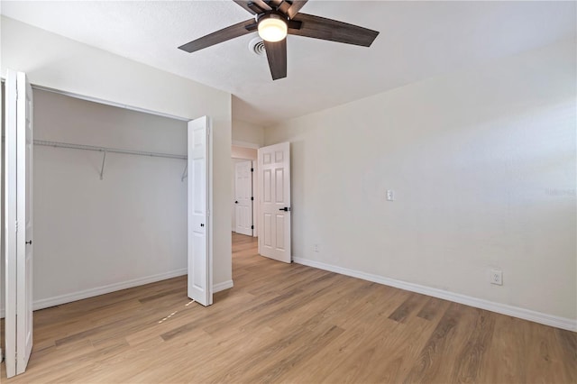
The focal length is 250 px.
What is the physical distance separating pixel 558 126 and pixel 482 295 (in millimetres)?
1817

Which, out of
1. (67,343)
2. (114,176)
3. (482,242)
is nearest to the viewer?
(67,343)

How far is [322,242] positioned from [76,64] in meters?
3.71

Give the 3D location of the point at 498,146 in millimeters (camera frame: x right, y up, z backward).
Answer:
(2200, 478, -2588)

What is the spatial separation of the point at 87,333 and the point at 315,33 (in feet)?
10.2

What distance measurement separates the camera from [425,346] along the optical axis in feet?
6.70

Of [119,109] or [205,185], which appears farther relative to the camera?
[119,109]

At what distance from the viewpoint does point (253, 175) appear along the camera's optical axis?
24.0 ft

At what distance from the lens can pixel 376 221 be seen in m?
3.49

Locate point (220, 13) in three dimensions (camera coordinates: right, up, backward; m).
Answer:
(-0.51, 1.34, -1.85)

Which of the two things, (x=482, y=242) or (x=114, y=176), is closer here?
(x=482, y=242)

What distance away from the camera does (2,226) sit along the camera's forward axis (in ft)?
7.48

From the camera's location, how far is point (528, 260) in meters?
2.45

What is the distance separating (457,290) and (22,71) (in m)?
4.65

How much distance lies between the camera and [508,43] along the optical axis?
7.50 feet

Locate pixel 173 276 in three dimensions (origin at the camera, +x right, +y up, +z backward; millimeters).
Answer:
(-1746, -1280, -3744)

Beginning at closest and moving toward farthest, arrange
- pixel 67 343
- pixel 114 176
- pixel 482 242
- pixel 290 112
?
pixel 67 343, pixel 482 242, pixel 114 176, pixel 290 112

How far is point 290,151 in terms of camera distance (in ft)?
15.0

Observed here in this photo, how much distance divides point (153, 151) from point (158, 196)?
2.19 feet

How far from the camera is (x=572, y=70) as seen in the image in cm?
226

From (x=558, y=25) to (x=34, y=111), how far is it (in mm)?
5107

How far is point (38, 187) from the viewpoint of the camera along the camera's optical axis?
8.95ft

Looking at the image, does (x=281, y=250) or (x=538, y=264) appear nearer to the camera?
(x=538, y=264)
